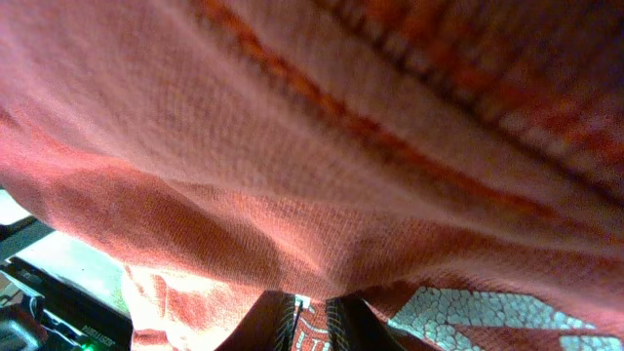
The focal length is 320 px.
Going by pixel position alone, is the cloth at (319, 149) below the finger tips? No.
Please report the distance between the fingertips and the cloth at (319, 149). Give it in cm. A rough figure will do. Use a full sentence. The separation between the fingertips and the cloth at (319, 149) measures 5 centimeters.
